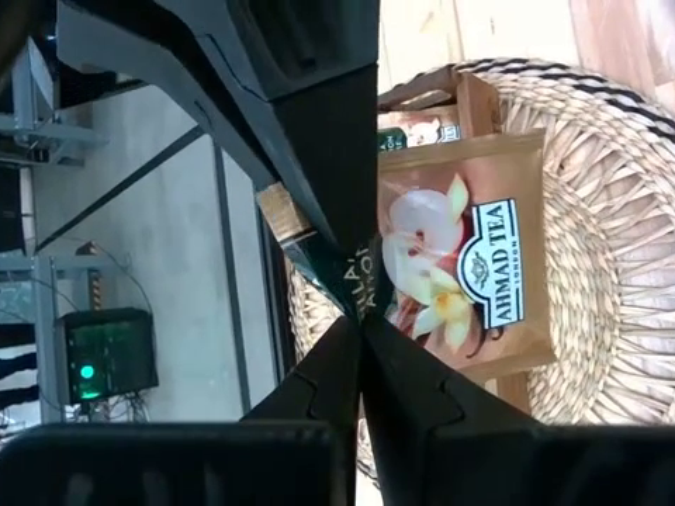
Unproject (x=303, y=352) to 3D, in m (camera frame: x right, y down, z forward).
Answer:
(-0.038, 0.107, 0.491)

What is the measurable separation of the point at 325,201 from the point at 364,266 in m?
0.019

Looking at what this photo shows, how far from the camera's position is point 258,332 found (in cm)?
186.5

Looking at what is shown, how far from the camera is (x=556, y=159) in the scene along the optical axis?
0.313 metres

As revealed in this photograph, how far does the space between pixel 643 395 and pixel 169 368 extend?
2.480m

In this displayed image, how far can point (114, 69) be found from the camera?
4.02 inches

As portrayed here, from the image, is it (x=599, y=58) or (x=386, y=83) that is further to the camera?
(x=386, y=83)

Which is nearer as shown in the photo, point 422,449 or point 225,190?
point 422,449

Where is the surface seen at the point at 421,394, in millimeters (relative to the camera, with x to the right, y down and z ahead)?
(12, 21, 68)

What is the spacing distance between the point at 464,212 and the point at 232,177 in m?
1.967

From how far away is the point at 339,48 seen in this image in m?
0.087

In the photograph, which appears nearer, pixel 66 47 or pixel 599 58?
pixel 66 47

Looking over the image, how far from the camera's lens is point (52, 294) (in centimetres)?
250.4

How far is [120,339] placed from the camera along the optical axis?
98.07 inches

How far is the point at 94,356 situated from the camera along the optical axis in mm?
2410

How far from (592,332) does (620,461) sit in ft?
0.979

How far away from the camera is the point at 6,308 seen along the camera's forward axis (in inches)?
100.39

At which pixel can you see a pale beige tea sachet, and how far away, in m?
[466, 260], 0.113 m
